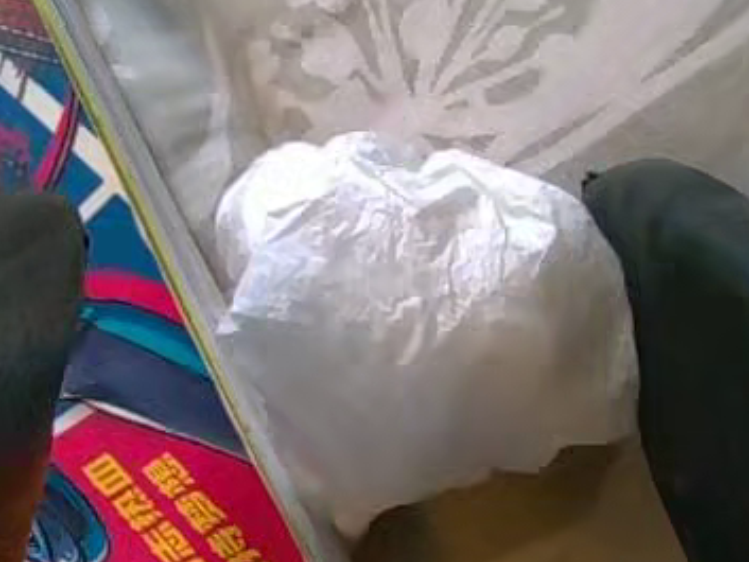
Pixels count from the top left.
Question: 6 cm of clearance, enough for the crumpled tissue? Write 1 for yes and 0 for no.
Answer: 1

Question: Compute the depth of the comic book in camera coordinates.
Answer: About 11.7 cm.

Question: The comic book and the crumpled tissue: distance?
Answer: About 4.7 cm.

